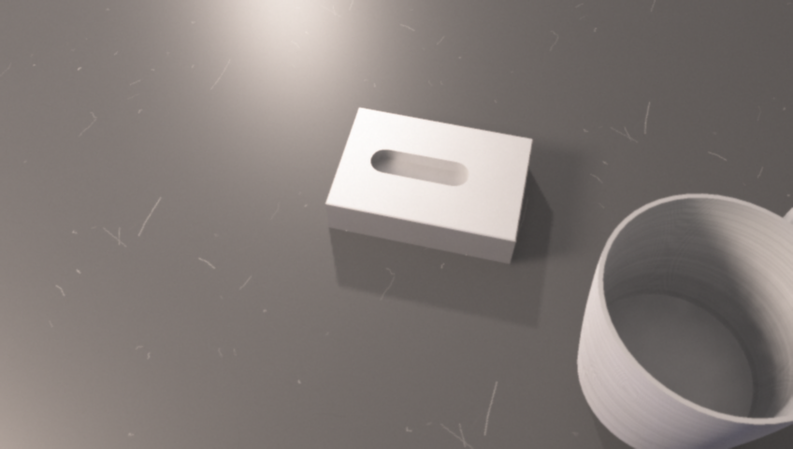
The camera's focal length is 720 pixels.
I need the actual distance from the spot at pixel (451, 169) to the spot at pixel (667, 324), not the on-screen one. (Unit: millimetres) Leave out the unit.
112

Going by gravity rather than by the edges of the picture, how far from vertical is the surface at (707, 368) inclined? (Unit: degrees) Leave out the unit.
90

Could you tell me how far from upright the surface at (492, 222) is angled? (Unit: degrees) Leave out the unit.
90

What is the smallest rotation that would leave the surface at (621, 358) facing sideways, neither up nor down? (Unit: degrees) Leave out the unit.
2

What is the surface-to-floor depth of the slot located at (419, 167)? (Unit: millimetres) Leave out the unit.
7

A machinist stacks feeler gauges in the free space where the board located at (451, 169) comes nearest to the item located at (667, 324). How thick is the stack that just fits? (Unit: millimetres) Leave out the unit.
39

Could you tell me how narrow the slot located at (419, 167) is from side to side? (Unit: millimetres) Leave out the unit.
13

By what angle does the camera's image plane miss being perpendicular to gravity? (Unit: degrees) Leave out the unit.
33

